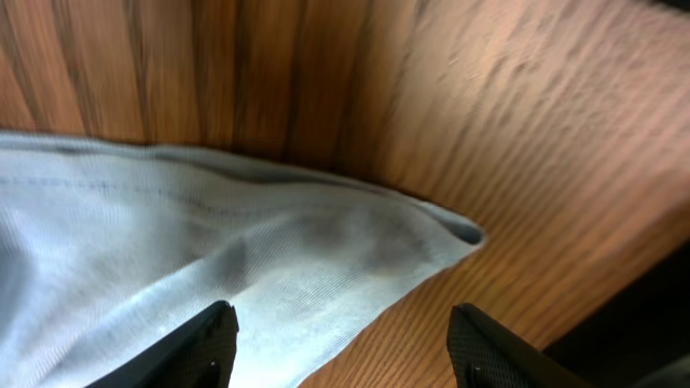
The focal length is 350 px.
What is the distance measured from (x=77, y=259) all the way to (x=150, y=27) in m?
0.076

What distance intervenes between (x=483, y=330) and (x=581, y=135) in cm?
5.5

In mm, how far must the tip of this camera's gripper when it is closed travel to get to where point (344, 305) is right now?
35

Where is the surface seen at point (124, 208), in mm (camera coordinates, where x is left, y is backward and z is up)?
(58, -92, -4)

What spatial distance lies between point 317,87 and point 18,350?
142 millimetres

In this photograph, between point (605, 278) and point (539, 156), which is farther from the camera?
point (605, 278)

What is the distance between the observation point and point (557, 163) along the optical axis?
9.3cm

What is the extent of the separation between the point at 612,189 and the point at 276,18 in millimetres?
103

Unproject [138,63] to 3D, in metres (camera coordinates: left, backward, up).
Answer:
(0.040, -0.069, 0.026)

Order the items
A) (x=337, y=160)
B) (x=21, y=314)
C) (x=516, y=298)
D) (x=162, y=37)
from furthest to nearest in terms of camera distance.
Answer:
(x=516, y=298), (x=21, y=314), (x=337, y=160), (x=162, y=37)

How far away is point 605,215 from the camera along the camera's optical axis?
0.108m

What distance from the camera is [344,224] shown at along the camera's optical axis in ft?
0.335

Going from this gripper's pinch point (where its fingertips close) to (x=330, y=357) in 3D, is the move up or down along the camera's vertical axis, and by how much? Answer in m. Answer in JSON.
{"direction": "down", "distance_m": 0.038}

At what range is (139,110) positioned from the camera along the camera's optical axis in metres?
0.075

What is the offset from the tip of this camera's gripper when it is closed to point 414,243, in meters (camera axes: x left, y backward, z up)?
(-0.023, -0.015, 0.019)

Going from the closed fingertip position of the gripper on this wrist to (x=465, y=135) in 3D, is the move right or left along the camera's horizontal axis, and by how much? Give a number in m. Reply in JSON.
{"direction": "right", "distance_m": 0.030}

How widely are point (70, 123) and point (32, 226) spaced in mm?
37

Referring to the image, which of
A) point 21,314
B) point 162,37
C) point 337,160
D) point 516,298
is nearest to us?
point 162,37

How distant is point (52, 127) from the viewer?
3.02 inches

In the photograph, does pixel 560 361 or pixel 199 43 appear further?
pixel 560 361

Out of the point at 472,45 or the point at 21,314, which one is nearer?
the point at 472,45

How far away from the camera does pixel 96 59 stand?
68 mm

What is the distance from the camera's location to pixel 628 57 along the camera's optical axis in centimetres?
7.5

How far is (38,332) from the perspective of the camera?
0.388 ft

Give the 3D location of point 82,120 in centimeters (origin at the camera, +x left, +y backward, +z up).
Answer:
(5.7, -7.6, 1.6)

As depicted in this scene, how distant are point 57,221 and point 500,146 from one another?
0.118 m

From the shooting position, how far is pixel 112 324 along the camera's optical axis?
0.400 feet
